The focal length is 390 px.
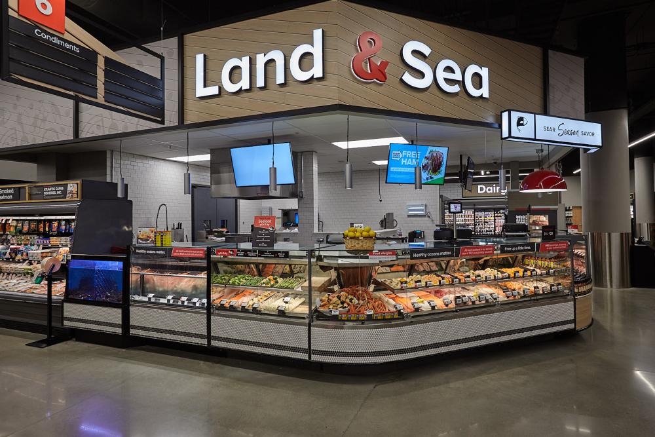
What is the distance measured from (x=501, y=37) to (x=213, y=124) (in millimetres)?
4578

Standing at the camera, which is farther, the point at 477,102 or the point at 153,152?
the point at 153,152

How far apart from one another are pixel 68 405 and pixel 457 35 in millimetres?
6312

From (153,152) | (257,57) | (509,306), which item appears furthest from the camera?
(153,152)

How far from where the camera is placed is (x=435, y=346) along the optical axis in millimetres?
3943

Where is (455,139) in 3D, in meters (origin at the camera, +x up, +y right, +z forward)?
(1.49, 2.41, 7.27)

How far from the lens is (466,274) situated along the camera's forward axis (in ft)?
15.1

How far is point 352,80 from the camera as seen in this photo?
4809 millimetres

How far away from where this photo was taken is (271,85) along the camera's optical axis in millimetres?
5137

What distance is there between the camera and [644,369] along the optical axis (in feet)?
12.9

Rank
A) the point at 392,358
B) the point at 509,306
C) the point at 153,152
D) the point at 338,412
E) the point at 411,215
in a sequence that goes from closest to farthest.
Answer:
the point at 338,412
the point at 392,358
the point at 509,306
the point at 153,152
the point at 411,215

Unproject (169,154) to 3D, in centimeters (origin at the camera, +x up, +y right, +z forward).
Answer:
(133, -328, 802)

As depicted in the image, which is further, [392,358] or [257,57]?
[257,57]

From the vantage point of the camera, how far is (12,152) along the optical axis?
7418 mm

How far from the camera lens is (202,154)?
8.20 m

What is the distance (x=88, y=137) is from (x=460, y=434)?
6943mm

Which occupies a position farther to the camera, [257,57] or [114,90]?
[257,57]

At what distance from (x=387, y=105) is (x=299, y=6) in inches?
66.1

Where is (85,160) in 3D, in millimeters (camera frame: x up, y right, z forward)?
(1175, -4877, 7793)

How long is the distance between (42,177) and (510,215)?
11.1 metres

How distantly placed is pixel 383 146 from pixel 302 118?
2844mm

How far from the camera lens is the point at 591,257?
28.6 ft

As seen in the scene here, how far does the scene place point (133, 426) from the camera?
2.93 m
